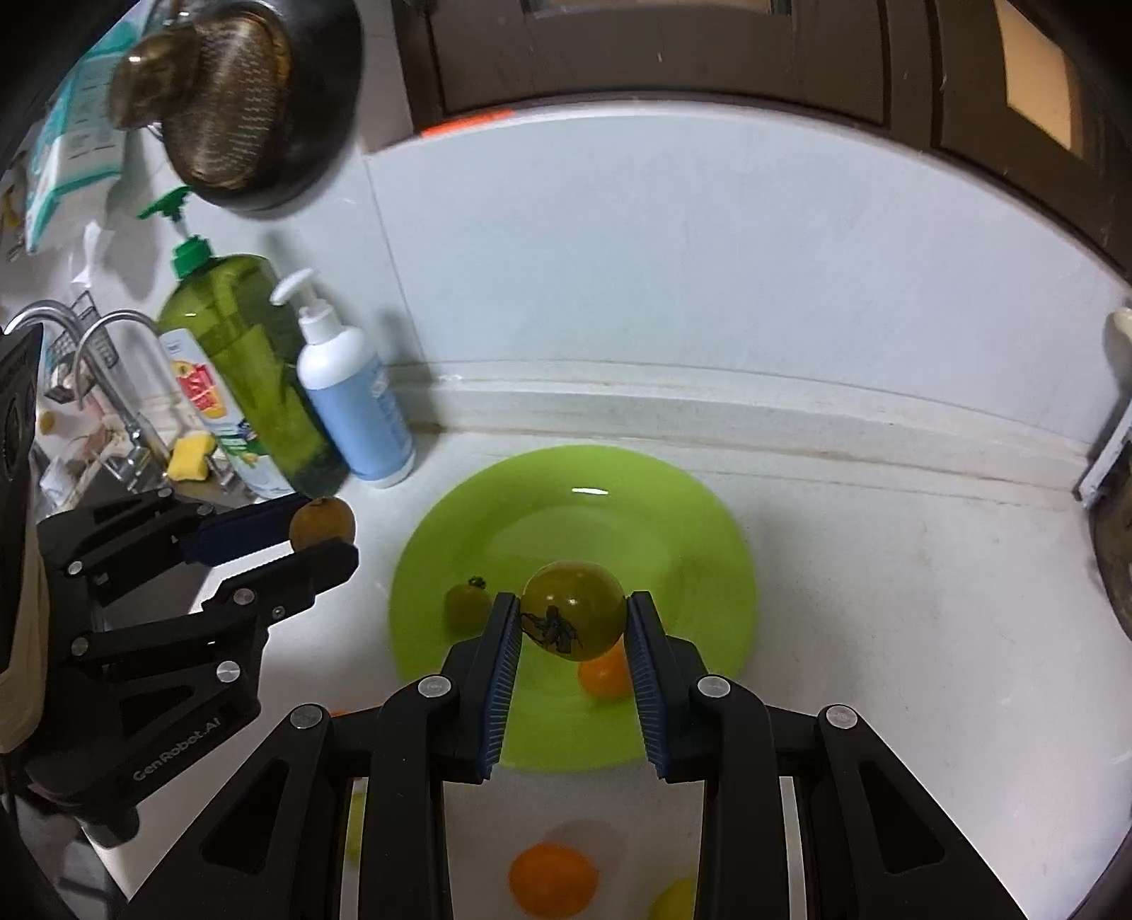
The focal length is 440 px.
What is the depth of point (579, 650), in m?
0.107
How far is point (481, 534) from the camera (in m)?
0.290
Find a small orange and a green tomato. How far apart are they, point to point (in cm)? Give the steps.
Small orange: at (603, 675), depth ≈ 19.9 cm
Green tomato: at (572, 605), depth ≈ 10.5 cm
Difference across the image ≈ 6.5 cm
Depth difference = 19.9 − 10.5 = 9.4 cm
Distance = √(difference across the image² + depth difference²) = √(6.5² + 9.4²) = 11.4 cm
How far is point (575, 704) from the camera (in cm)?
21.1
